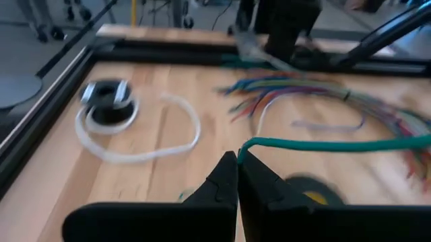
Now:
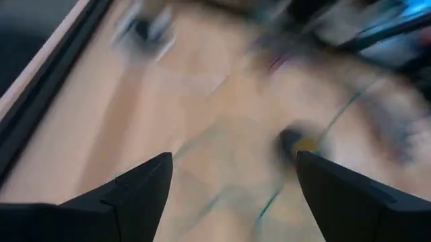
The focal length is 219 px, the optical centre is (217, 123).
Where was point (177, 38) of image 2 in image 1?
[146, 102]
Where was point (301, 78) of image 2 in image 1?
[297, 112]
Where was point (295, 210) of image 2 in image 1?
out of view
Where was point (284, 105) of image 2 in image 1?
[278, 150]
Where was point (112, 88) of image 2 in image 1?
[63, 179]
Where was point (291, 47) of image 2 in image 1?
[279, 79]
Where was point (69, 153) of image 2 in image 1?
out of view
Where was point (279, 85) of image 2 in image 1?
[270, 126]
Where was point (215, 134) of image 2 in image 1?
hidden
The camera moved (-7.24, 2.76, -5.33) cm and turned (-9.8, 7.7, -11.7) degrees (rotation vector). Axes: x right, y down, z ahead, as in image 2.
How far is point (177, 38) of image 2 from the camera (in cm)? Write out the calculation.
In image 1: (146, 102)
Lens distortion: small
With the camera's turn undone = (146, 102) rotated by (9.8, -7.7, 11.7) degrees = (119, 42)
Parallax in x = 119 - 177 = -58 px
Pixels from centre = 119 - 217 = -98 px
Depth = (focal length * move right - pixels from centre * move ahead) / parallax = (219 * (-7.24) - (-98) * (-5.33)) / (-58) = (-1585.56 - 522.34) / (-58) = -2107.9 / (-58) = 36.3 cm
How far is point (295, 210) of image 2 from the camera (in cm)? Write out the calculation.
In image 1: out of view, so can't triangulate
Depth ~ 25.8 cm
